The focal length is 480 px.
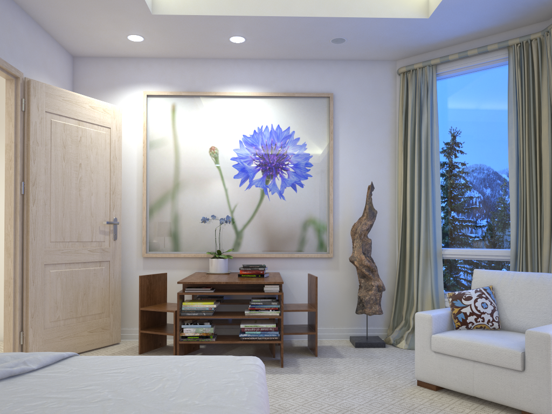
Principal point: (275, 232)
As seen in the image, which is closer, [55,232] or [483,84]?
[55,232]

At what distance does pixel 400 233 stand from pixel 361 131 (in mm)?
980

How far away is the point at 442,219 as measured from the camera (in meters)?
4.07

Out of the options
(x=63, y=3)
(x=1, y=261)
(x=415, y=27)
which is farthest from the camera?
(x=1, y=261)

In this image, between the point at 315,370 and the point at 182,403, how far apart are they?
227 centimetres

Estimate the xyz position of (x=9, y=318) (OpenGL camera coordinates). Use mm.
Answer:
(-1822, -586, -3263)

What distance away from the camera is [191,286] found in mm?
3530

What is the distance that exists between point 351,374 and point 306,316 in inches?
44.2

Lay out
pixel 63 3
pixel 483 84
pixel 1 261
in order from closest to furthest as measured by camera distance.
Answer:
1. pixel 63 3
2. pixel 483 84
3. pixel 1 261

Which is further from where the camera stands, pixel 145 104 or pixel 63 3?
pixel 145 104

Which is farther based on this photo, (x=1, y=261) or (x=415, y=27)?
(x=1, y=261)

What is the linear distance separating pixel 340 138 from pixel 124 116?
193 cm

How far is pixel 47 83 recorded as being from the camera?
146 inches

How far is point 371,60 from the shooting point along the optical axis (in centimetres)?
427

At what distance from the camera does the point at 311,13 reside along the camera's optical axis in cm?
344

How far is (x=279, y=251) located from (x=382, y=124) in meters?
1.46

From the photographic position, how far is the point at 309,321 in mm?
3889

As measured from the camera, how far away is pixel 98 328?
12.6 ft

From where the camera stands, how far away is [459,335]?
2727 mm

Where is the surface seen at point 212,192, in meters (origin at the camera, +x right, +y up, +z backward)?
(-0.57, 0.36, -4.23)

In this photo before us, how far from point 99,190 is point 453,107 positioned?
3009mm

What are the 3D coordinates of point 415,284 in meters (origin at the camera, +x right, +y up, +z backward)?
(1.18, -0.44, -4.03)

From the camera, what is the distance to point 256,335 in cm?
334
